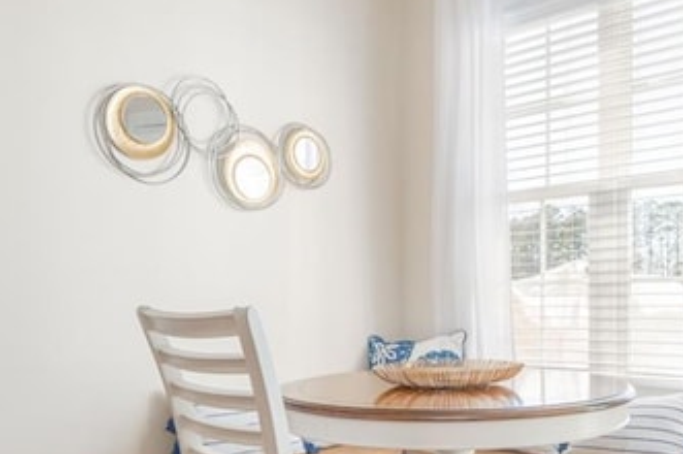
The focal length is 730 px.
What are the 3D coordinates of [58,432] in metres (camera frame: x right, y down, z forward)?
(-0.88, 0.66, 2.42)

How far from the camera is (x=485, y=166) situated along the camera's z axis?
3.00 meters

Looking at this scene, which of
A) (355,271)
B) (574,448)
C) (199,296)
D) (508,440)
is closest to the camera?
(508,440)

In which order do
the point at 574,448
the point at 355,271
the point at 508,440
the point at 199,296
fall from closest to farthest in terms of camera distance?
the point at 508,440, the point at 574,448, the point at 199,296, the point at 355,271

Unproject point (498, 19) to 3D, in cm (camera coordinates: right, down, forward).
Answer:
(65, -85, 304)

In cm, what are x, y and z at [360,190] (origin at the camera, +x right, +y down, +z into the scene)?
(9, -16, 336)

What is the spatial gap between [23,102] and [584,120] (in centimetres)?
195

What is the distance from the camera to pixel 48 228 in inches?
96.8

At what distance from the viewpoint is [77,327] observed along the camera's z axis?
249cm

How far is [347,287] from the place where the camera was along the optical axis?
3258mm

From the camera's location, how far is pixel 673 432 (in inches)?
83.7

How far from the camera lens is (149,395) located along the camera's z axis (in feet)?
8.62

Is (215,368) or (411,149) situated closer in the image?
(215,368)

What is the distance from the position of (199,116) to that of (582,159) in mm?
1467

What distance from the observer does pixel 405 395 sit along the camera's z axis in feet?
5.41

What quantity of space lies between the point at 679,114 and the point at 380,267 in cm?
148

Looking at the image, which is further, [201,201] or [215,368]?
[201,201]

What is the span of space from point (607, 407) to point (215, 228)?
1.75 metres

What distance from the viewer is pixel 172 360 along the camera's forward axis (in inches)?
65.0

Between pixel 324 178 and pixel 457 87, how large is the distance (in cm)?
68

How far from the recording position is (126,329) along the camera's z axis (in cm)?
259

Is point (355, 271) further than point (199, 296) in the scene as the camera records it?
Yes

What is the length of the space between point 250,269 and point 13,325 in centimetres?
87
